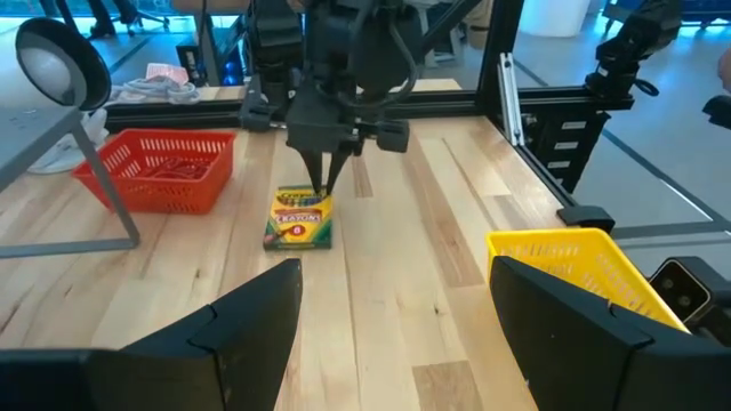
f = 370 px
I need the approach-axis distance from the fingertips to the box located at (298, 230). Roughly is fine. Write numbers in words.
Eleven inches.
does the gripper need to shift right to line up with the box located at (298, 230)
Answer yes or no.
No.
